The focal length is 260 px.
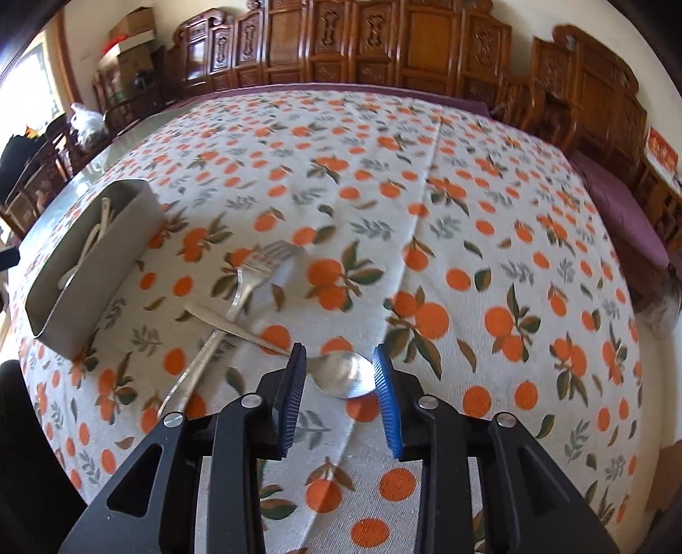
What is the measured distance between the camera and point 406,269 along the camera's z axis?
197mm

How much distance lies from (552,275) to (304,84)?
1.26 meters

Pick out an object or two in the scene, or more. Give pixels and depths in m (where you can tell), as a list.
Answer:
- fork (255, 272): 0.182 m
- tray (98, 264)

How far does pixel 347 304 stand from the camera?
0.597ft

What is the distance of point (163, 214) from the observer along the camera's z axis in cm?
24.0

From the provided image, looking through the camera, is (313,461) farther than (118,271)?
No

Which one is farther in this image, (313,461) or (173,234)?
(173,234)

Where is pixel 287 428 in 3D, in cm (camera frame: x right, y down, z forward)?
(-1.6, 4.4, 7.2)

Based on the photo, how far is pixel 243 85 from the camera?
1.09 meters

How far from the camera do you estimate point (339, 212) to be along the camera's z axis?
0.23m

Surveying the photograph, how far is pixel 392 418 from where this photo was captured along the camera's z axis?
2.98 inches

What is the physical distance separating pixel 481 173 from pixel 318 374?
307 mm

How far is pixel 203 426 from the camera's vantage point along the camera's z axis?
69 millimetres

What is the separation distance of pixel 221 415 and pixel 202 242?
0.20 meters

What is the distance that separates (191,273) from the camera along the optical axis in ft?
0.67

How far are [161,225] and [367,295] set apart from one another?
0.787ft

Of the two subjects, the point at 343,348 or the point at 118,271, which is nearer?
the point at 343,348

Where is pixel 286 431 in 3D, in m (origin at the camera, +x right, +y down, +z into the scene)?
(-0.016, 0.044, 0.070)
